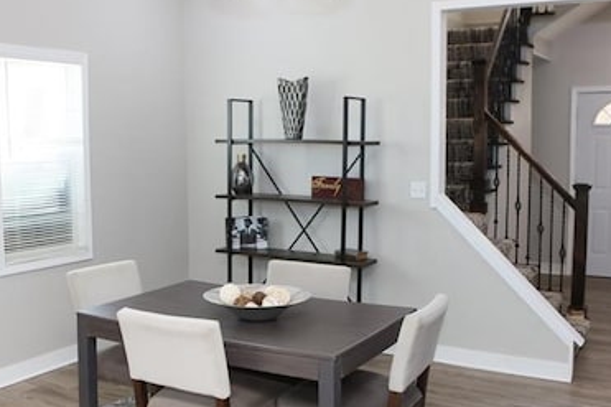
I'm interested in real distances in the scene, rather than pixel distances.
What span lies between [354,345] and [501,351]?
2242 mm

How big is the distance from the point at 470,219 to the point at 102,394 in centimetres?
277

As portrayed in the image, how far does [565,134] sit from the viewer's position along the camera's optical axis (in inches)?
315

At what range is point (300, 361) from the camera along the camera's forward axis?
110 inches

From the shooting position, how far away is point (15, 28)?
4388 millimetres

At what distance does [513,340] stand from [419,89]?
68.2 inches

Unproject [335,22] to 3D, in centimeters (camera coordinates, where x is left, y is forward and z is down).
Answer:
(-20, 516, -127)

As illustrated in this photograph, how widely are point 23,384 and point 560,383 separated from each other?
3.31 meters

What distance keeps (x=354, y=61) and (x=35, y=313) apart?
2721 mm

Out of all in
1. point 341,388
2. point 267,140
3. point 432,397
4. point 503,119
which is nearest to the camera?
point 341,388

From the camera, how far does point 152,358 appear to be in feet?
9.35

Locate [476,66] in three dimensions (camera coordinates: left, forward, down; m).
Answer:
(-1.35, 5.89, -1.08)

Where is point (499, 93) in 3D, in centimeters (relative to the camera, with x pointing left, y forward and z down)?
(-178, 686, -101)

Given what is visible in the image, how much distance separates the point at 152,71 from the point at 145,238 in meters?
1.26

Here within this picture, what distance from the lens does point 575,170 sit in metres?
7.98

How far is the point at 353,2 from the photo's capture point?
200 inches

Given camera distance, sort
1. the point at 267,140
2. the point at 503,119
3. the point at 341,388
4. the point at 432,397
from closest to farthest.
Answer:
the point at 341,388, the point at 432,397, the point at 267,140, the point at 503,119

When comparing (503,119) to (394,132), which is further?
(503,119)

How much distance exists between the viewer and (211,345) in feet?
8.89

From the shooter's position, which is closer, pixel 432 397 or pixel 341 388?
pixel 341 388

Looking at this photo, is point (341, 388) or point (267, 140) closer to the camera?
point (341, 388)

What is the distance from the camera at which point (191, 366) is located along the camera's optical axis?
9.08 ft

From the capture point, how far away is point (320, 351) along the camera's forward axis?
2.80 metres
